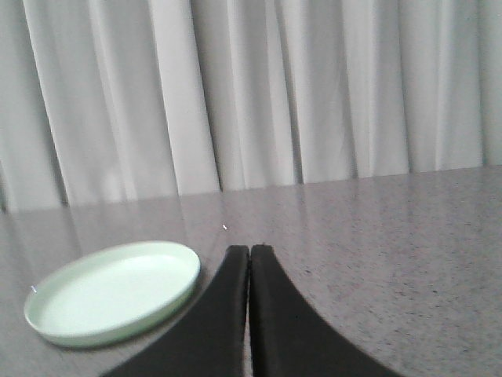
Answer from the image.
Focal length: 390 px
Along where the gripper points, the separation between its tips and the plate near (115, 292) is 27.2cm.
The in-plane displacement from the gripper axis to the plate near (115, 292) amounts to 15.1cm to the left and 21.7cm down.
